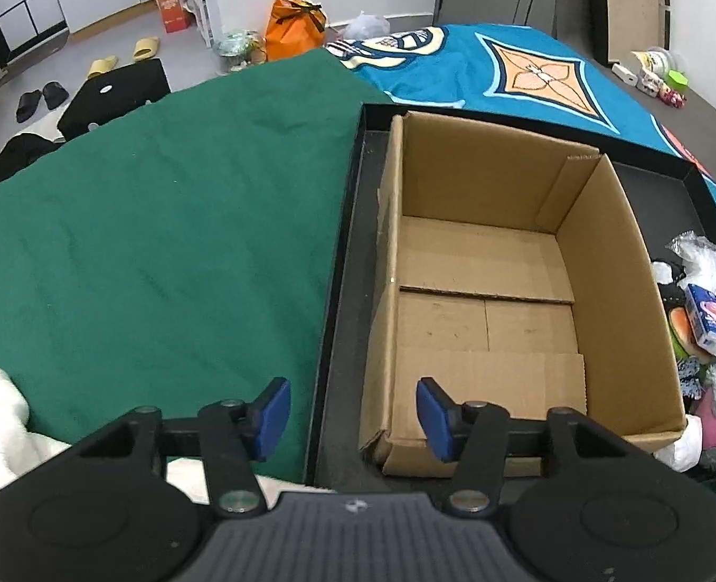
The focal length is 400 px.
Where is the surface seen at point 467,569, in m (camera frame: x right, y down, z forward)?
(0.015, 0.039, 0.043)

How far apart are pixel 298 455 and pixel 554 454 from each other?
182 mm

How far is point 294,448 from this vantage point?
0.23 metres

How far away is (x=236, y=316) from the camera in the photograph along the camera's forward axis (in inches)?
10.73

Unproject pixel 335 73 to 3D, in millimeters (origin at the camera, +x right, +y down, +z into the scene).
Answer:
(-27, -266, 427)

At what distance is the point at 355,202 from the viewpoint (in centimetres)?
31.3

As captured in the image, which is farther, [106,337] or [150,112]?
[150,112]

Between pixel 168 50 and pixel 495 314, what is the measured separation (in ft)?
5.79

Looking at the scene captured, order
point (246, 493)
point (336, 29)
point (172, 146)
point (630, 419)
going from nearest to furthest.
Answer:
point (246, 493), point (630, 419), point (172, 146), point (336, 29)

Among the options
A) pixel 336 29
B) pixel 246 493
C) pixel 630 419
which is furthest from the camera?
pixel 336 29

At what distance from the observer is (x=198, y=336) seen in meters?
0.27

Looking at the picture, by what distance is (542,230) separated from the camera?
29.1cm

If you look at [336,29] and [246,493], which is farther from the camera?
[336,29]

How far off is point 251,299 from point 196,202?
11.9 cm

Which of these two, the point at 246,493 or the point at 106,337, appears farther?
the point at 106,337

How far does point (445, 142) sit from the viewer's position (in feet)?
0.78

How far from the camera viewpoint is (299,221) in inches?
12.41

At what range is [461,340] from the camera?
24.8cm

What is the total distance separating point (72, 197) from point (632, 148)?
0.61 meters

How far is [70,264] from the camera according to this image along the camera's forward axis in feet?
0.96

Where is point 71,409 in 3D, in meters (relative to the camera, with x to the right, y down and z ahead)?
(-0.216, 0.090, 0.228)

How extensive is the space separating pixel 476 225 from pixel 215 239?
0.687 ft

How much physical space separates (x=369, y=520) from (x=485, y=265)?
0.803 ft
